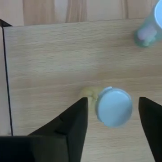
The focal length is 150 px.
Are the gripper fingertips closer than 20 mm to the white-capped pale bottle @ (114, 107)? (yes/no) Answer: yes
